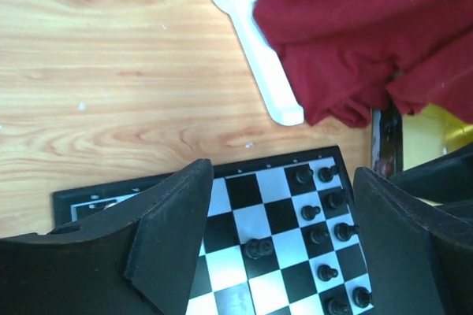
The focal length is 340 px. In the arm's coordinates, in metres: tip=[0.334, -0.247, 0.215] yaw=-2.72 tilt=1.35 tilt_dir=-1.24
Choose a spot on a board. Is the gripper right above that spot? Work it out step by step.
Board: pixel (269, 285)
Where the gripper would land: (200, 236)
Error right in the picture ≈ 0.064 m
Error up in the picture ≈ -0.040 m
Picture right, in the arm's axes = (cos(yaw), sin(yaw)) = (cos(-2.72), sin(-2.72)) = (-0.912, -0.409)
Picture up, in the arm's axes = (-sin(yaw), cos(yaw)) = (0.409, -0.912)
Move = error right × picture right + error up × picture up = 0.064 × (-0.912, -0.409) + (-0.040) × (0.409, -0.912) = (-0.075, 0.010) m
Target = tip + move = (0.334, -0.247) + (-0.075, 0.010) = (0.259, -0.237) m
Length of the move = √((-0.075)² + 0.010²) = 0.076 m
Lined up (within 0.02 m)? 0.076 ≥ 0.02, so no
